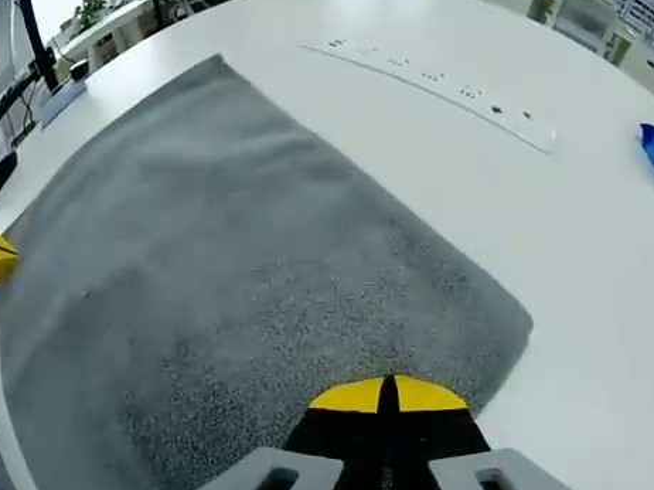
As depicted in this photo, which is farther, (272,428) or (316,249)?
(316,249)

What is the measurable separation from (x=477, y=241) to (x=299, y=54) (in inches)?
10.84

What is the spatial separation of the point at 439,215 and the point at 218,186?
13.4 centimetres

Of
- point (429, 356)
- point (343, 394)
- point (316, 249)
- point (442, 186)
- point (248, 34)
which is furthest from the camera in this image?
point (248, 34)

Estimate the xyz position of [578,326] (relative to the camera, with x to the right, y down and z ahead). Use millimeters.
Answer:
(137, 47, 118)

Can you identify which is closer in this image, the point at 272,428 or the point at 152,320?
the point at 272,428

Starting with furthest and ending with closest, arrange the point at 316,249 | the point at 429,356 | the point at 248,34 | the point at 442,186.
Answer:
the point at 248,34, the point at 442,186, the point at 316,249, the point at 429,356

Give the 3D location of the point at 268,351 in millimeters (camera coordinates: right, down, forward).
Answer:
(-27, 46, 122)

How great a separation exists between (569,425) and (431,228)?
13.3 centimetres

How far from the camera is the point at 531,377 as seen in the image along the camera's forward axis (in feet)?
0.361

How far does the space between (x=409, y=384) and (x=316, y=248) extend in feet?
0.256

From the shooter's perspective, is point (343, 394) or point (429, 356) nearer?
point (343, 394)

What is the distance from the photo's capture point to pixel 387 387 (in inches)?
3.85

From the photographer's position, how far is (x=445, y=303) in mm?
125

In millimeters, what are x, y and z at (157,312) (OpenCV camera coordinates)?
(-89, 34, 134)

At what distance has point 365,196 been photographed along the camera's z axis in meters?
0.162

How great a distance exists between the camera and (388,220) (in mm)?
153

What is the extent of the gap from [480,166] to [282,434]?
19.6 centimetres

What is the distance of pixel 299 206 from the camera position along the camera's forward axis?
0.162 m

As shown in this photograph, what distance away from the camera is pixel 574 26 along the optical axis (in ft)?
3.713

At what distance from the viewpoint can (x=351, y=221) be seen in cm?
15.4

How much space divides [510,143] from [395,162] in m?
0.101

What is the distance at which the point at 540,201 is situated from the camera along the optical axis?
0.533 feet
